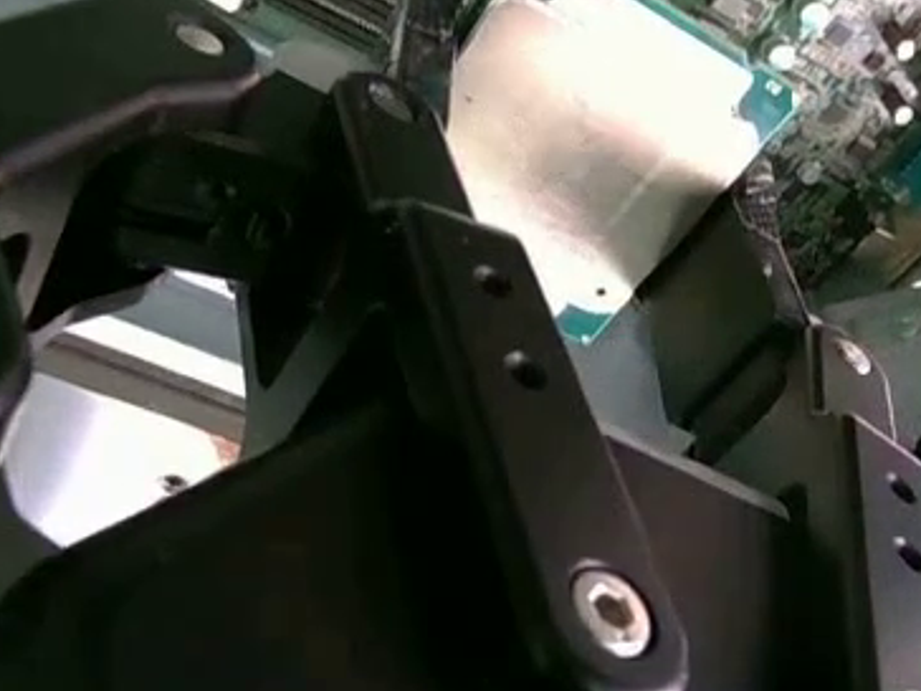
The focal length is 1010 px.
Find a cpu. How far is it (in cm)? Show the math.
Position in the image: (611, 153)
Edges: (472, 30), (691, 222)
Size in pixels = sqrt((691 - 472)^2 + (222 - 30)^2) = 291 px
Actual size ≈ 4.5 cm
Distance from the camera = focal length * actual size / size in pixels = 1010 * 4.5 / 291 = 15.6 cm
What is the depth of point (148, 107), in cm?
9.5
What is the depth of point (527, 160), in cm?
14.9
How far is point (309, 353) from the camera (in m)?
0.106
